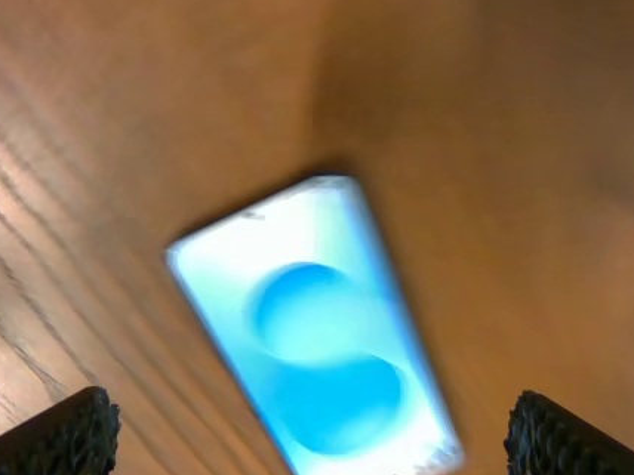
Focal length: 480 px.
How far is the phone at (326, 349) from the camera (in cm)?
19.6
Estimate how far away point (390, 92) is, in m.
0.173
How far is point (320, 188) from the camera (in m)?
0.173
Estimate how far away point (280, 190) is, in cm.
17.7
